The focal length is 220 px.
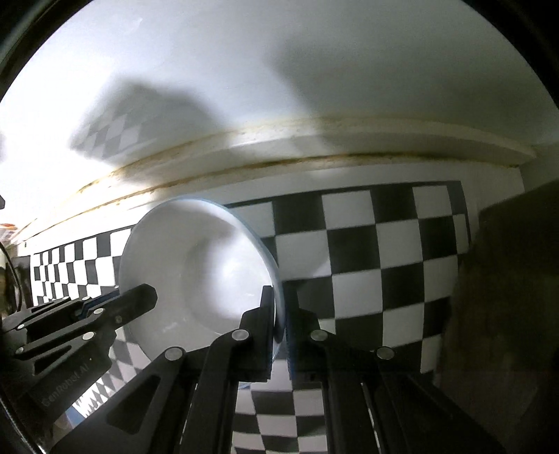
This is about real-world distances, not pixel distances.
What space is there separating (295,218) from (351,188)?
54 millimetres

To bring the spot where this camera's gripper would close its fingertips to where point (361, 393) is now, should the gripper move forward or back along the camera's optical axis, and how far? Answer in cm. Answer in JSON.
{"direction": "back", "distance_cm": 8.0}

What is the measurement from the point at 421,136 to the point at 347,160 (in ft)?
0.230

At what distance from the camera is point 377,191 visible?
0.560 feet

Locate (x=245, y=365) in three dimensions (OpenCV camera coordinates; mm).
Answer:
(-13, 48, 70)

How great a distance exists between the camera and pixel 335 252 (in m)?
0.174

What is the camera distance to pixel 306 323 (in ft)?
0.304

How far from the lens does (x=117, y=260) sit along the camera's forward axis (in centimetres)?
21.0

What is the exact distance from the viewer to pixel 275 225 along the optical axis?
182 mm

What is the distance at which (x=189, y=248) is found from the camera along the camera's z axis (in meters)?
0.166

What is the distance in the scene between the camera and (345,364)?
6.3 centimetres

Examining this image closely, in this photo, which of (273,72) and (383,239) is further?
(383,239)

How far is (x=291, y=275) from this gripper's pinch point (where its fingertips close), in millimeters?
50

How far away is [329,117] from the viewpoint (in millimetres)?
131

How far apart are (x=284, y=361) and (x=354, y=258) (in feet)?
0.374

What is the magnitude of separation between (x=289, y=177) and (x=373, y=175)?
7.4 centimetres

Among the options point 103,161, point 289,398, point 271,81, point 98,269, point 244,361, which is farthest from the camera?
point 98,269

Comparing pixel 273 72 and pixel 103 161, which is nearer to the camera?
pixel 273 72

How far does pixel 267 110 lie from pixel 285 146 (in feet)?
0.127

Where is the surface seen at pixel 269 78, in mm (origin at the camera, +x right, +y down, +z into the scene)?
(-6, -84, 92)

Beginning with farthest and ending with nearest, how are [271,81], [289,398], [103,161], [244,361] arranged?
1. [289,398]
2. [103,161]
3. [271,81]
4. [244,361]

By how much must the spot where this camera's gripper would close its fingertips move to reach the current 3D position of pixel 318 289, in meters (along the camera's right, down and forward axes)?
(0.030, 0.008, 0.046)

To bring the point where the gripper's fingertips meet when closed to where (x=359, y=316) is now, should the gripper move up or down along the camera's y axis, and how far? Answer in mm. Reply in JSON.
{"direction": "down", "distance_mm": 33}

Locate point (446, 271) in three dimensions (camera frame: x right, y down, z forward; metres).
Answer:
(0.155, 0.033, 0.157)

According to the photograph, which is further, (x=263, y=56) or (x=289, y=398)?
(x=289, y=398)

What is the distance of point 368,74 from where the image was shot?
0.085 metres

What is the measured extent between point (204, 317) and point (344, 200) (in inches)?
6.13
